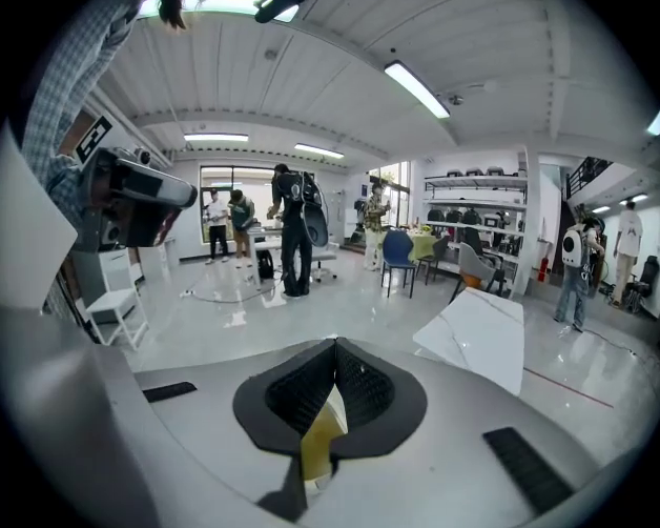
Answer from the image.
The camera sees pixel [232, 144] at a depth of 3173 mm.
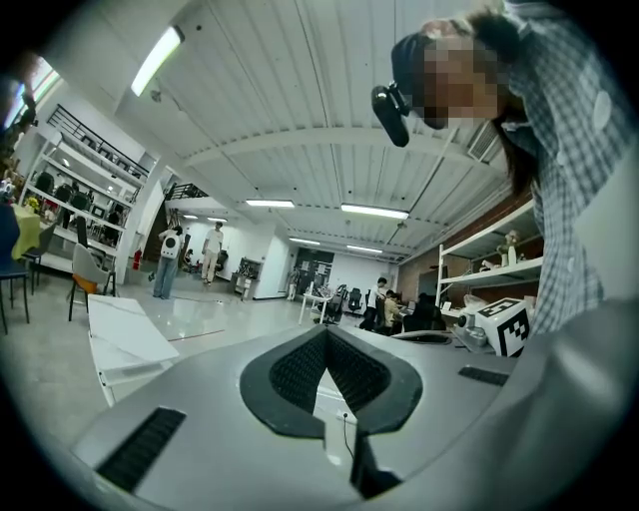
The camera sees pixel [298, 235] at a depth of 5548 mm.
